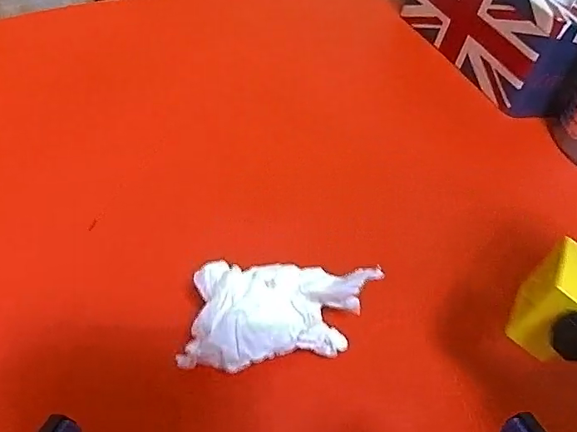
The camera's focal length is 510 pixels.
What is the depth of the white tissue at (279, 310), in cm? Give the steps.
True span ~ 3.3 cm
Endpoints: (278, 355), (282, 264)
Span in the image = sqrt((282 - 278)**2 + (355 - 264)**2) = 91 px
Depth = focal length * true span / span in the image = 510 * 3.3 / 91 = 18.5 cm
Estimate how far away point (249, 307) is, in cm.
17.7
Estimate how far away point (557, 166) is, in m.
0.342
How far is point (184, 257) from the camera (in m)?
0.220
